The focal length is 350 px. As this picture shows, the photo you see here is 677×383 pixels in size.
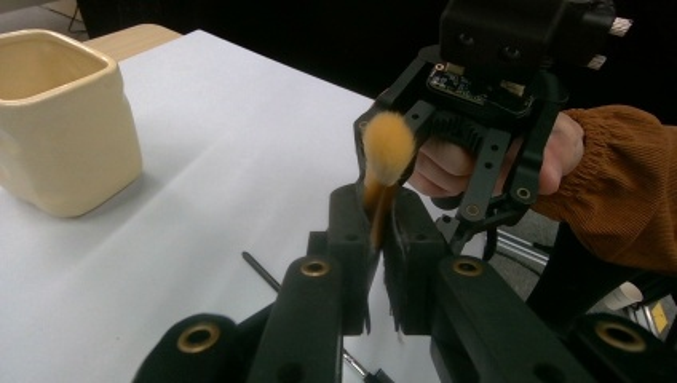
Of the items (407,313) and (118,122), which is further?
(118,122)

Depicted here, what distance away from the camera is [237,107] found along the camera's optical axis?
0.43 meters

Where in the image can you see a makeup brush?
[387,147]

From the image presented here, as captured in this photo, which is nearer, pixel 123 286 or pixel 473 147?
pixel 473 147

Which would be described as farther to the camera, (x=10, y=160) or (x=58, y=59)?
(x=58, y=59)

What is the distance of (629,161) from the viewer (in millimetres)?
229

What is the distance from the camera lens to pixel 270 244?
29.9 cm

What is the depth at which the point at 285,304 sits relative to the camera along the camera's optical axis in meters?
0.06

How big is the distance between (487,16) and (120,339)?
274mm

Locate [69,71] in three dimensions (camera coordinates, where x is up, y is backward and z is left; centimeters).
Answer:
(9.6, -27.4, 21.5)

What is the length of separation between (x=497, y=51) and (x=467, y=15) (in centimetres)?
2.1

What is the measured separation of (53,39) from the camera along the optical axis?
25.7cm

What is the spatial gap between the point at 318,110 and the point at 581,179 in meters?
0.31

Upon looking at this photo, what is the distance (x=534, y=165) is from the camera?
150mm

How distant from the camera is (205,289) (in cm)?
25.9

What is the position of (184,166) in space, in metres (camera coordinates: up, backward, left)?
(0.025, -0.341, 0.153)

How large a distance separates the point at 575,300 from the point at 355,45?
0.70 meters

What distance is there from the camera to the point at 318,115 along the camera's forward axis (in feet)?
1.49
